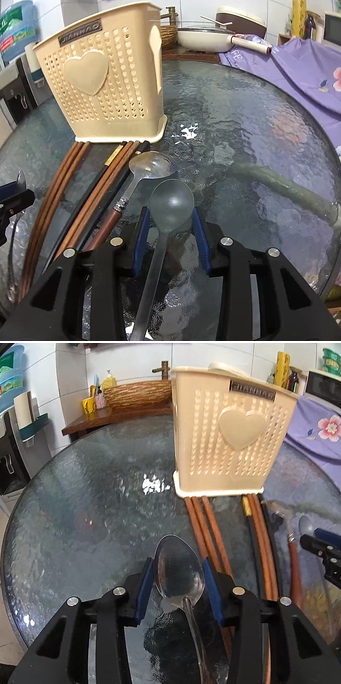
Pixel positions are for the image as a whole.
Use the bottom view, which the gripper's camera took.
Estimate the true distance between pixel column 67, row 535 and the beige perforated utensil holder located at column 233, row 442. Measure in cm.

22.3 cm.

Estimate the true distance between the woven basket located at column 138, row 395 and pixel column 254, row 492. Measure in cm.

68.1 cm.

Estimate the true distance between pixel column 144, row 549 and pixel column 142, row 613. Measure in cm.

9.2 cm.

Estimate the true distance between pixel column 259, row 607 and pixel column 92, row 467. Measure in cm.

32.5 cm.

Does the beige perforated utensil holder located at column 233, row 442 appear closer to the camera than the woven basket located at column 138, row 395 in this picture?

Yes.

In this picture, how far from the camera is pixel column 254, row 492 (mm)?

209 mm.

